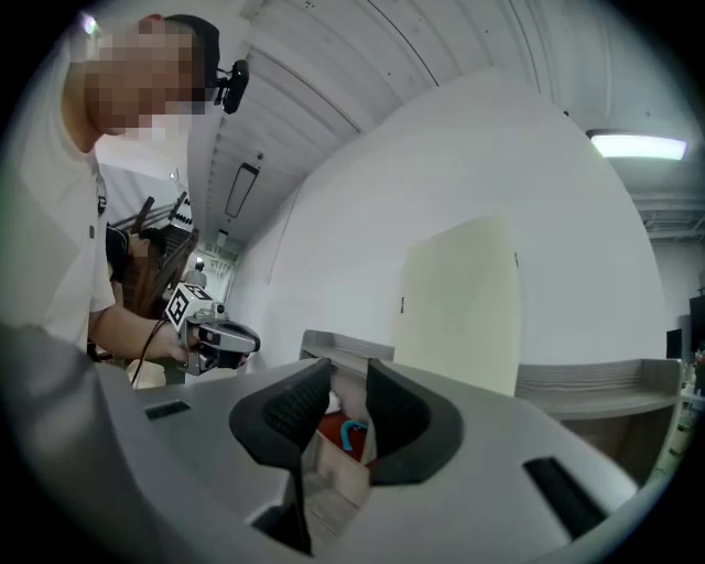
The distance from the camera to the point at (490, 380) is 18.8 centimetres.
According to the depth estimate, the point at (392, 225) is 59.4 centimetres from the camera.
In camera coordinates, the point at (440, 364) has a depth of 26.5 centimetres.
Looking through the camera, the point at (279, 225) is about 185.6 centimetres away.
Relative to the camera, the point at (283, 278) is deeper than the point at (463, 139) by 69.5 centimetres.
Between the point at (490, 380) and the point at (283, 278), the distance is 122.6 centimetres.
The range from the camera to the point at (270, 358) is 93.5 centimetres.
